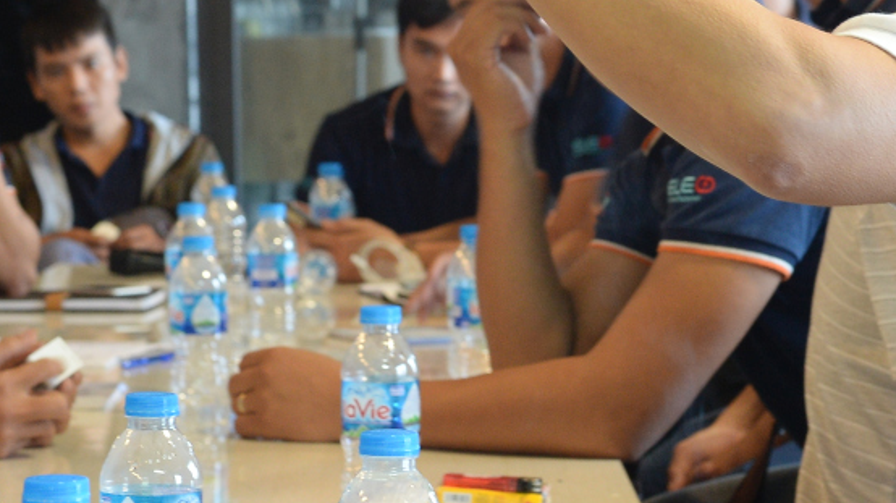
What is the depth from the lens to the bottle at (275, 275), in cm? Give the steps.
Edge pixels: (271, 202), (271, 345)
Physical size across the line of sight ≈ 17.2 cm
Size in pixels = 345 - 202 = 143 px
Focal length ≈ 3370 px
Depth = focal length * physical size / size in pixels = 3370 * 17.2 / 143 = 405.3 cm
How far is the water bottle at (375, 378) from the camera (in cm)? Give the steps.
Edge pixels: (398, 305), (345, 473)
Physical size across the line of sight ≈ 13.4 cm
Size in pixels = sqrt((398 - 345)^2 + (473 - 305)^2) = 176 px
Depth = focal length * physical size / size in pixels = 3370 * 13.4 / 176 = 256.6 cm
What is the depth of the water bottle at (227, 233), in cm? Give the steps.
Edge pixels: (216, 185), (242, 286)
Physical size across the line of sight ≈ 14.1 cm
Size in pixels = sqrt((242 - 216)^2 + (286 - 185)^2) = 104 px
Depth = focal length * physical size / size in pixels = 3370 * 14.1 / 104 = 456.9 cm
